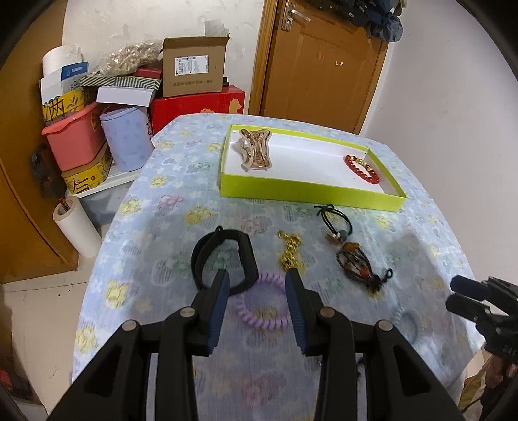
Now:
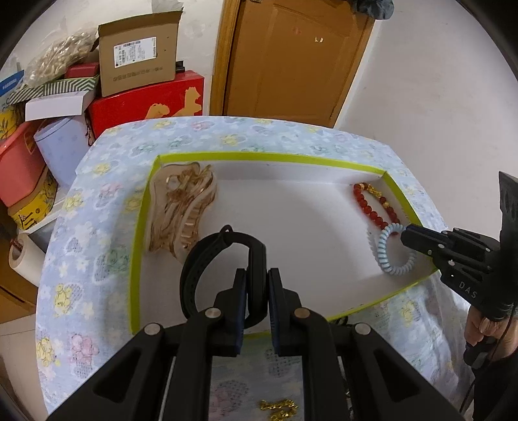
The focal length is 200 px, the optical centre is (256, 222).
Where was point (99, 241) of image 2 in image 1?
[190, 159]
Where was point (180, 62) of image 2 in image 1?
[225, 78]
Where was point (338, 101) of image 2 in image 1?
[359, 119]
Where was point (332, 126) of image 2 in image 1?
hidden
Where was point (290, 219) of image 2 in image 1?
[301, 162]
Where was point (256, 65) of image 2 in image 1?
[287, 85]
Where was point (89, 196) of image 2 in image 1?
[179, 143]
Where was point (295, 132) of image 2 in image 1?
[310, 129]
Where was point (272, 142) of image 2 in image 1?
hidden
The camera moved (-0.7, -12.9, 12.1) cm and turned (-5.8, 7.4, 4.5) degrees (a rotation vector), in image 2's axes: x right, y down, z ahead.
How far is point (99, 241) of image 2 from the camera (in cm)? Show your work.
Match in image 1: (190, 159)
Lens distortion: too large to triangulate
Depth by eye ~ 13.3 cm
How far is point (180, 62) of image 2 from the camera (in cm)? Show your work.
Match in image 1: (225, 78)
Lens distortion: too large to triangulate
Depth by eye ~ 53.7 cm
